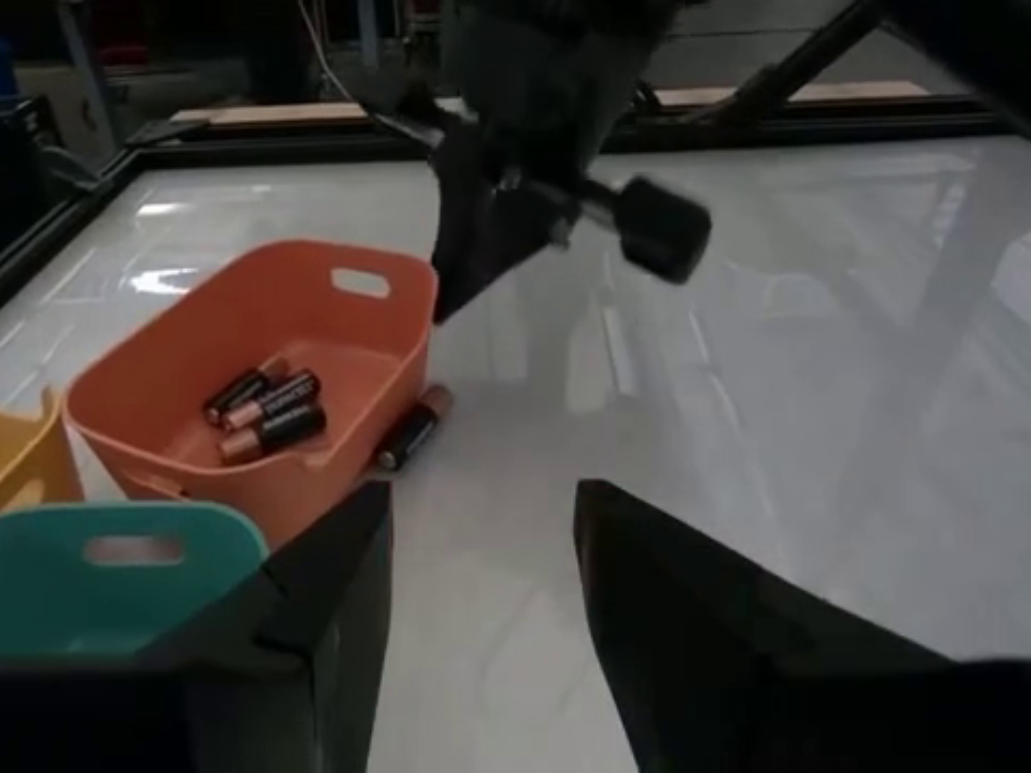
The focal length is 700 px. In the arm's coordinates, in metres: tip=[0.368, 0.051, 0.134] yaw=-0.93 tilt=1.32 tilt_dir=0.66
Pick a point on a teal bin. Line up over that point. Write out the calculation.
Teal bin: pixel (48, 567)
Where the gripper would land: below the image
Offset right in the image ≈ -0.132 m
Offset up in the image ≈ 0.070 m
Image right, in the arm's axes = (cos(yaw), sin(yaw)) = (cos(-0.93), sin(-0.93)) = (0.598, -0.802)
Image up, in the arm's axes = (-sin(yaw), cos(yaw)) = (0.802, 0.598)
Move = offset right × image right + offset up × image up = -0.132 × (0.598, -0.802) + 0.070 × (0.802, 0.598) = (-0.023, 0.148) m
Goal = tip + move = (0.368, 0.051) + (-0.023, 0.148) = (0.345, 0.199) m
Distance to move = √((-0.023)² + 0.148²) = 0.150 m
Lined up to begin with (within 0.02 m)? 0.150 ≥ 0.02, so no
